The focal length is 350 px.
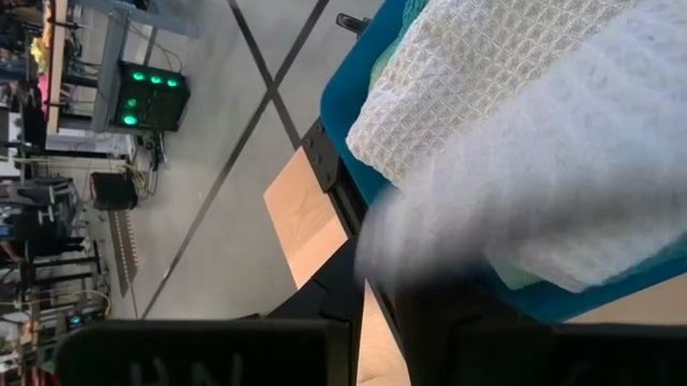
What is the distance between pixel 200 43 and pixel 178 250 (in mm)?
1750

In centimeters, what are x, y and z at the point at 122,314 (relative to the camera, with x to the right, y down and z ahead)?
(-274.9, 145.5, 422.8)

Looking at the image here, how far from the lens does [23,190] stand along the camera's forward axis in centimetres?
417.1

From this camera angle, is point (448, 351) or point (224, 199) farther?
point (224, 199)

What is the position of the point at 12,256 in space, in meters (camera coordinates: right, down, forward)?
(-3.974, 0.719, 4.094)

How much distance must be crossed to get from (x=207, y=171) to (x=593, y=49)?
2.739 meters

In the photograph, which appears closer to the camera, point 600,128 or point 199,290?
point 600,128

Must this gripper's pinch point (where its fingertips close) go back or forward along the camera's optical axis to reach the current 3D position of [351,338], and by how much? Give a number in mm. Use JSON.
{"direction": "back", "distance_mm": 36}

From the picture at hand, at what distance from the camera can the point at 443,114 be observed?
16.5cm

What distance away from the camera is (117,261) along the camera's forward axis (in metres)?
4.227

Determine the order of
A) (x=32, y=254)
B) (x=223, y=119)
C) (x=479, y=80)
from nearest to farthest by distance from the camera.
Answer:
1. (x=479, y=80)
2. (x=223, y=119)
3. (x=32, y=254)

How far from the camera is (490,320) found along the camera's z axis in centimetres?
6.0

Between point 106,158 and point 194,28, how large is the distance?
5.843 feet

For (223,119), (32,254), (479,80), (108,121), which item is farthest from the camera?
(32,254)

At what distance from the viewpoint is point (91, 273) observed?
15.466ft

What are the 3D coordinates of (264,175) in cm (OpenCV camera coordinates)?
(-48.5, -12.5, 205.7)

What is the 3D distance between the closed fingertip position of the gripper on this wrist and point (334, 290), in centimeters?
4.1

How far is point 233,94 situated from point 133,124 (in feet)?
3.694

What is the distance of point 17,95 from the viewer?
2.822 m

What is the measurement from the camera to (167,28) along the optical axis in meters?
2.554

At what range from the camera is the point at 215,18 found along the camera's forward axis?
8.058 ft

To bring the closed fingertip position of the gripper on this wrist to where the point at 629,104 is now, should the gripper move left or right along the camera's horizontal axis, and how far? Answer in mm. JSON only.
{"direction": "right", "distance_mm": 81}

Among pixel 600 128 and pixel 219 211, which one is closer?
pixel 600 128

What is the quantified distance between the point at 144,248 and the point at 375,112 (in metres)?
4.246

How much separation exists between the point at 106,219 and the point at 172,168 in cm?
200.1

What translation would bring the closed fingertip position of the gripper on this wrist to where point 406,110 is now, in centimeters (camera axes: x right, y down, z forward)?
(1.9, -6.1, 6.1)

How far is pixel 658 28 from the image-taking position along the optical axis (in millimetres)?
111
